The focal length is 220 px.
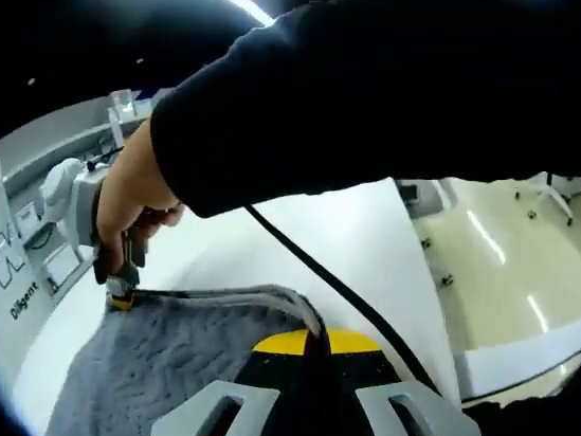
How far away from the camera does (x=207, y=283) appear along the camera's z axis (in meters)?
0.238

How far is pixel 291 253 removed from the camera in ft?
0.763

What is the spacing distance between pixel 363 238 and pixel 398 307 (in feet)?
0.299

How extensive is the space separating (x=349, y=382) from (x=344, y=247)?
154mm

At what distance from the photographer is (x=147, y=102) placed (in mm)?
2259

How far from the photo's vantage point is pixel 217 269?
10.17 inches

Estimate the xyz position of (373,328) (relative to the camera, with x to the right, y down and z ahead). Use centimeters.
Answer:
(4.9, 6.8, 11.9)

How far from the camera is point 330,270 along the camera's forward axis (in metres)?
0.185

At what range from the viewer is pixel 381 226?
0.214m

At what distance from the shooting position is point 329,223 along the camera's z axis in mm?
259

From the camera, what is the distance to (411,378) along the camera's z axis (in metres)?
0.080

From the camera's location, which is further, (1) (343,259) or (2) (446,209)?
(2) (446,209)

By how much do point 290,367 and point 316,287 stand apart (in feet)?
0.333

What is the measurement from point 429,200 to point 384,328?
71.1 centimetres

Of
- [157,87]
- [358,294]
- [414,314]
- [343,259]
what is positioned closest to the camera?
[414,314]

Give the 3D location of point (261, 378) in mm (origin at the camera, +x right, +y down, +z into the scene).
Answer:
(-12, 58, 66)

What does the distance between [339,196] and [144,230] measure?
0.862 feet

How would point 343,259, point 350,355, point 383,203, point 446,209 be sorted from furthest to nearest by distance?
point 446,209 → point 383,203 → point 343,259 → point 350,355

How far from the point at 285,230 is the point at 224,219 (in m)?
0.187

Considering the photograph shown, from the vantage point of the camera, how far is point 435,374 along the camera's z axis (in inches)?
2.94

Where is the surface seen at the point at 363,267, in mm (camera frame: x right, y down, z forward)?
(59, 40, 173)

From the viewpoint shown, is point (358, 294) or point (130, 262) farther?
point (130, 262)

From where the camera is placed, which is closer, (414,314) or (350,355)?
(350,355)
